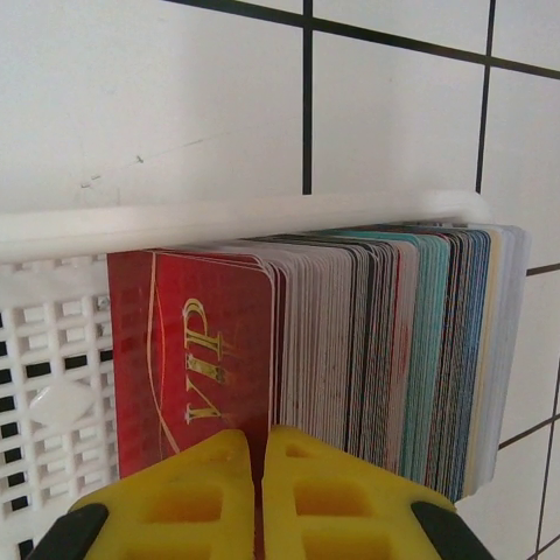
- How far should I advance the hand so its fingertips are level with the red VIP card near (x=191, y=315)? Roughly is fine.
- Approx. 0.02 meters
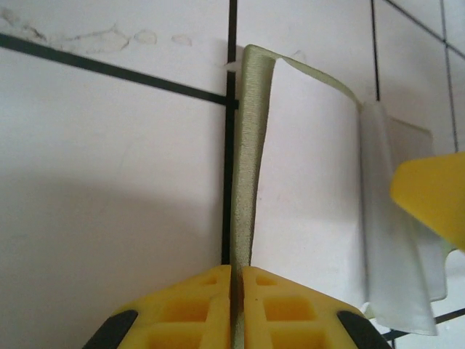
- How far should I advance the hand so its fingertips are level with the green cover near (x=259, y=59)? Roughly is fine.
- Approx. 0.06 meters
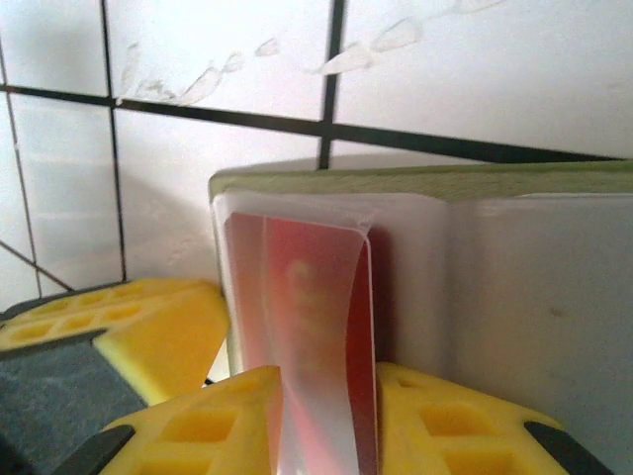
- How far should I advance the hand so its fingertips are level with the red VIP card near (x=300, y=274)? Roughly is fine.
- Approx. 0.02 meters
